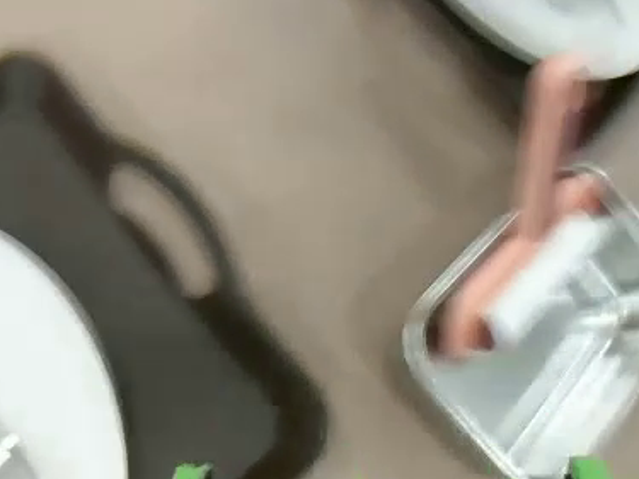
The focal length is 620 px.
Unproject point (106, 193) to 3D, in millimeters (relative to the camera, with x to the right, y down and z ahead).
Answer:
(-117, -27, 328)

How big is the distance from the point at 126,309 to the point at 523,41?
0.348 metres

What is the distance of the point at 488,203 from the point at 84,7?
0.971 ft

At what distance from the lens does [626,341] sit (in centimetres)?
36.7

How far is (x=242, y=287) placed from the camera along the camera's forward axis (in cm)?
33.7

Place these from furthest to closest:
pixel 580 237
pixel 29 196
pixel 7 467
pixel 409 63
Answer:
pixel 409 63 > pixel 580 237 > pixel 29 196 > pixel 7 467

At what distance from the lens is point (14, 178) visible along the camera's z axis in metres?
0.318

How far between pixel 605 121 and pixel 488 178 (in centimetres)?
13.9

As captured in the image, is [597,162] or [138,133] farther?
[597,162]

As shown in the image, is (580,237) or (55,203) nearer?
(55,203)

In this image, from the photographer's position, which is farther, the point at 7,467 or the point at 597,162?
the point at 597,162

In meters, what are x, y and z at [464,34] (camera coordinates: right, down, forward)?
(0.106, -0.156, 0.443)

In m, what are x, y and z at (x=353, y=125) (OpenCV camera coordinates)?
(0.021, -0.073, 0.389)

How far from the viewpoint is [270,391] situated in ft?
1.034

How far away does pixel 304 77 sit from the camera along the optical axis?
1.282 feet

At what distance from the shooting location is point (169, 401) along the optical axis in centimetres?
30.3

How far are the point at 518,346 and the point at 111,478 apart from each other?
0.826 feet

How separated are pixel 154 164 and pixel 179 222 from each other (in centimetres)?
3.6

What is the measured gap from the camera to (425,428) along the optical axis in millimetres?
337

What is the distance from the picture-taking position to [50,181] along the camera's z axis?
12.71 inches

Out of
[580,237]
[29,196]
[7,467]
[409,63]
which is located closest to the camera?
[7,467]

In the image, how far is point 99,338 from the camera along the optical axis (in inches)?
11.97

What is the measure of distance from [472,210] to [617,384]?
144mm
